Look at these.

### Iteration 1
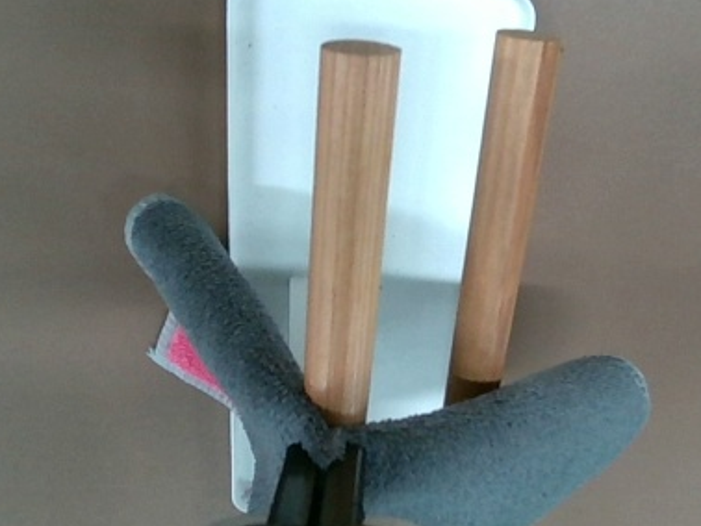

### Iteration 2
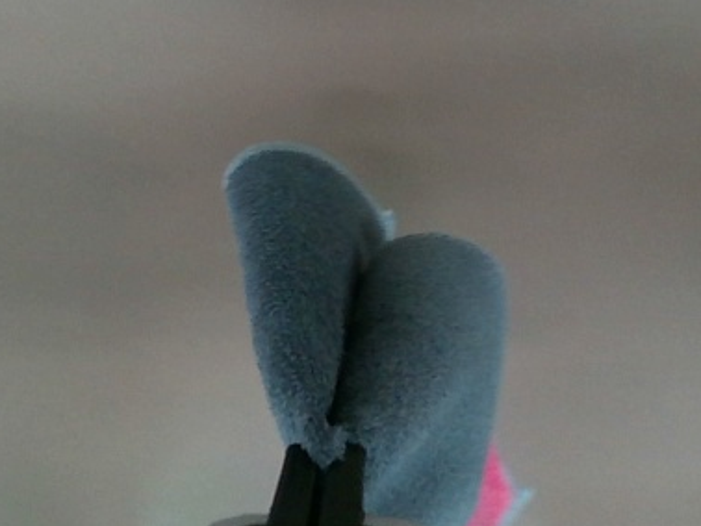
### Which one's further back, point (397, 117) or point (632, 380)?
Point (632, 380)

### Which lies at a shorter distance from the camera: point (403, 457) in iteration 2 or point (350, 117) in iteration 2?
Point (403, 457) in iteration 2

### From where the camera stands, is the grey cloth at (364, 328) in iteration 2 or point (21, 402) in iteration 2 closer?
The grey cloth at (364, 328) in iteration 2

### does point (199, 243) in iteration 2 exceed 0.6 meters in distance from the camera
No

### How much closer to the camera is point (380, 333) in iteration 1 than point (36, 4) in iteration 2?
0.067 meters

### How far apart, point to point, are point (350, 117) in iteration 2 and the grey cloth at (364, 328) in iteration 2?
~0.236 meters

